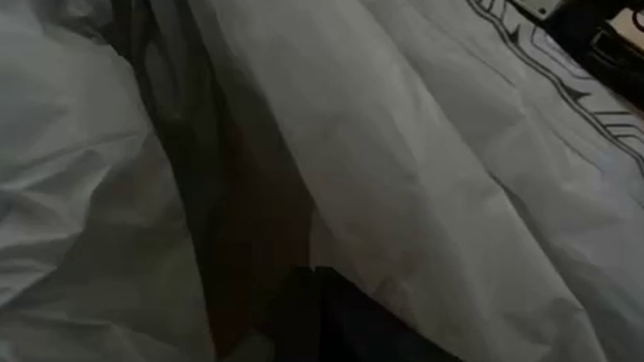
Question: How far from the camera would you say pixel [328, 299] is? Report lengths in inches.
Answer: 3.3in.

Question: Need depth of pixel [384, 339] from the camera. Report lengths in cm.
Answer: 6.9cm.

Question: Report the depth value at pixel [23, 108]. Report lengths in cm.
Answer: 9.6cm.

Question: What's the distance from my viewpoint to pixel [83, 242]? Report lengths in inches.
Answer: 3.7in.

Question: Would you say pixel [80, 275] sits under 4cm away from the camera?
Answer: Nope.

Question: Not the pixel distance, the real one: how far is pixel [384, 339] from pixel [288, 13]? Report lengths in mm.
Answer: 81mm.

